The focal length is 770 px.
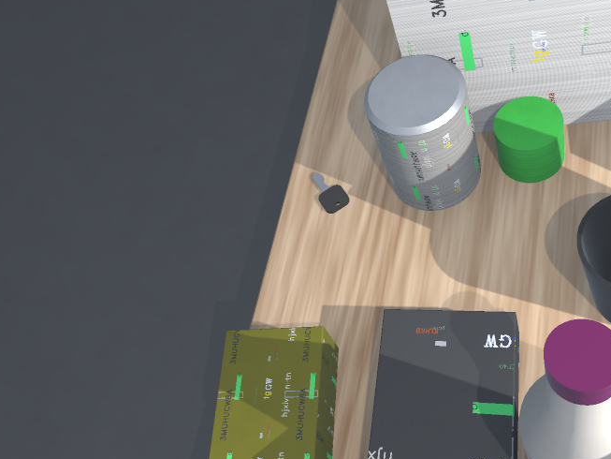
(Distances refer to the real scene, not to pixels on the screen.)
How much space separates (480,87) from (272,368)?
10.52 inches

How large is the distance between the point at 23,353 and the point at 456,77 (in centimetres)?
114.3

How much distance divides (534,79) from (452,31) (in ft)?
0.270

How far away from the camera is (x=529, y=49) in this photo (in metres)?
0.559

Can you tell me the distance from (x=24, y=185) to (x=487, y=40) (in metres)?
1.331

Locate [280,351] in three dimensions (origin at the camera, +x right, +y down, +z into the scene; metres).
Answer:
(-0.018, 0.087, 0.554)

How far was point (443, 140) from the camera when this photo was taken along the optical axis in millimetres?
549

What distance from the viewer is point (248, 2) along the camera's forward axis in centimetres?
175.1

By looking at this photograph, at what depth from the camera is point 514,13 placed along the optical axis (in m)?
0.531

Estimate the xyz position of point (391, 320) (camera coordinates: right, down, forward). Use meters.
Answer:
(0.060, 0.064, 0.545)

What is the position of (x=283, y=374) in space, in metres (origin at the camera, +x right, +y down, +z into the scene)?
(-0.015, 0.101, 0.544)

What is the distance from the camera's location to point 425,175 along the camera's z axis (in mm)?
580

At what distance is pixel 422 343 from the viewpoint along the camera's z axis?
0.530 meters

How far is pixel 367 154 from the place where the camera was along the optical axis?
2.213 ft

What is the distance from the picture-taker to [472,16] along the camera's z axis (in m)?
0.537

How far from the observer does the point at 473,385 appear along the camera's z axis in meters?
0.505
